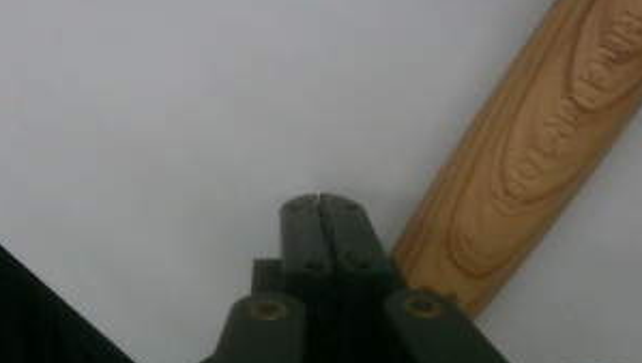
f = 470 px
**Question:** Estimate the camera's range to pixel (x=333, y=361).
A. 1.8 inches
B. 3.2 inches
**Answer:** B

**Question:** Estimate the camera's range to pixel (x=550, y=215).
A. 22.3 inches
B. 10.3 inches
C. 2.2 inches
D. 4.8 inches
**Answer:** D

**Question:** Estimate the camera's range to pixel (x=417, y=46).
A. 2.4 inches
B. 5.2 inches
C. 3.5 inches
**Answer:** B

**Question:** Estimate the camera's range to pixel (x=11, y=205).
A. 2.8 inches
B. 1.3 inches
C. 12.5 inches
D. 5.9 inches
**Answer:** D

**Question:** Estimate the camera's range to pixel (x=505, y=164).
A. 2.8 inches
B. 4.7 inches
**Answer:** B

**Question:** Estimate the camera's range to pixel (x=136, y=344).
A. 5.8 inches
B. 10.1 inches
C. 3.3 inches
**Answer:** A

